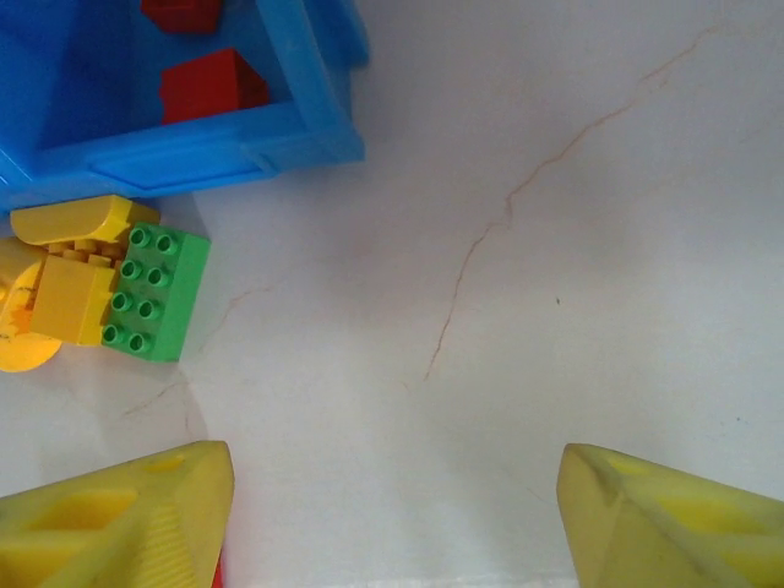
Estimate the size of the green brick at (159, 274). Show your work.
Actual size ≈ 6.2 cm
Endpoints: (138, 356), (172, 229)
Size in the image = sqrt((172 - 138)^2 + (356 - 229)^2) = 131 px
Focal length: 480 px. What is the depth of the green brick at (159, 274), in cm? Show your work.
Depth = focal length * actual size / size in the image = 480 * 6.2 / 131 = 22.7 cm
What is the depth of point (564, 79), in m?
0.21
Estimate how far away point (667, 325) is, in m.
0.19
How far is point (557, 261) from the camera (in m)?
0.20
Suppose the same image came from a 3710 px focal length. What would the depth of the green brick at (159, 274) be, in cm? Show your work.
Depth = focal length * actual size / size in the image = 3710 * 6.2 / 131 = 175.6 cm
